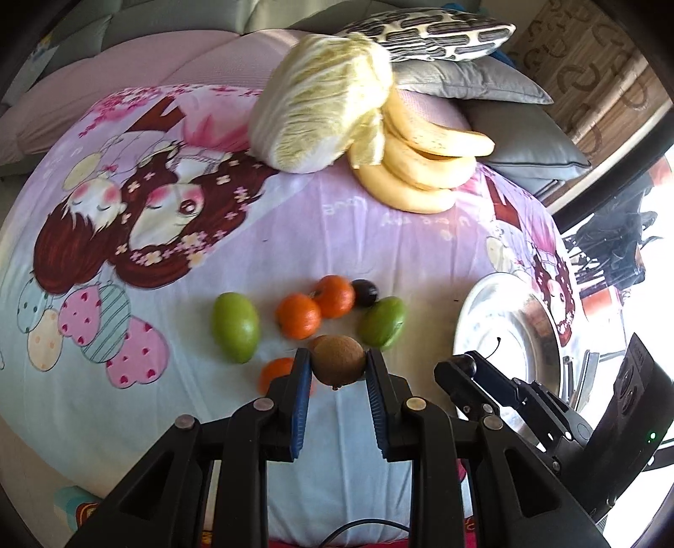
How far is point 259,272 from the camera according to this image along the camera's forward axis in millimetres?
223

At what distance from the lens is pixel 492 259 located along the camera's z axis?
309 millimetres

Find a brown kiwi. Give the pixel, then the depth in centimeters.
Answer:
[338,361], 10.9 centimeters

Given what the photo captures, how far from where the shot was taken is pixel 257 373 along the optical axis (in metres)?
0.193

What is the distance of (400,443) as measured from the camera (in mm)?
65

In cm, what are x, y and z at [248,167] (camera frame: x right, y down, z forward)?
(-9.9, -13.9, 25.9)

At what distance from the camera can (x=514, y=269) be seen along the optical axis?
31.9 cm

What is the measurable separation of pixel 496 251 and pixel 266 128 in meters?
0.334

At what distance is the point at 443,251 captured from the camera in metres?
0.290

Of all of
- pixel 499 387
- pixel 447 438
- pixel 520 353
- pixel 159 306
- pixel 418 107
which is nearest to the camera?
pixel 447 438

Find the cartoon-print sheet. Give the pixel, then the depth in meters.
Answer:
[295,228], 0.246 meters

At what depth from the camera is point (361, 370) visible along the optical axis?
0.367ft

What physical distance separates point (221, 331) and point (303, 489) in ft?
0.475

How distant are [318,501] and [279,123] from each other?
329 millimetres

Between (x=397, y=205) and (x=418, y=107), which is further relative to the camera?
(x=418, y=107)

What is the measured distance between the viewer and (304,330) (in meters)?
0.195

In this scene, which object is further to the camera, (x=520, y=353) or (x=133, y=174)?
(x=520, y=353)

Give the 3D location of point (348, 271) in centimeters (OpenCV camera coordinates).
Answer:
(1.2, -1.8, 24.7)

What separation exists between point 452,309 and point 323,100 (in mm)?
244
